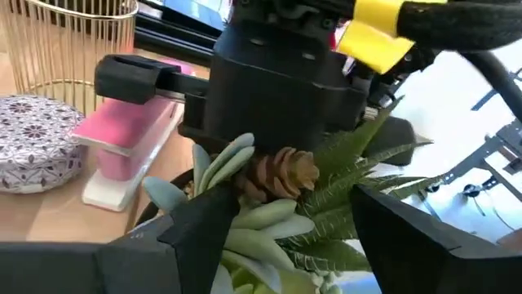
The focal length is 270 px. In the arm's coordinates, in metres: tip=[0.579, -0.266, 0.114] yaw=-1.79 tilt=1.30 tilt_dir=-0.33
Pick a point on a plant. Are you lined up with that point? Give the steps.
Plant: at (269, 203)
Where the gripper would land if lowered vertically: (287, 195)
Offset right in the picture ≈ -0.007 m
Offset up in the picture ≈ -0.005 m
Picture right, in the arm's axes = (cos(yaw), sin(yaw)) = (cos(-1.79), sin(-1.79)) = (-0.217, -0.976)
Picture up, in the arm's axes = (-sin(yaw), cos(yaw)) = (0.976, -0.217)
Move = offset right × picture right + offset up × picture up = -0.007 × (-0.217, -0.976) + (-0.005) × (0.976, -0.217) = (-0.003, 0.008) m
New position = tip + move = (0.579, -0.266) + (-0.003, 0.008) = (0.576, -0.258) m
Distance to move = √((-0.003)² + 0.008²) = 0.009 m
Lined up (within 0.02 m)? 0.009 < 0.02, so yes
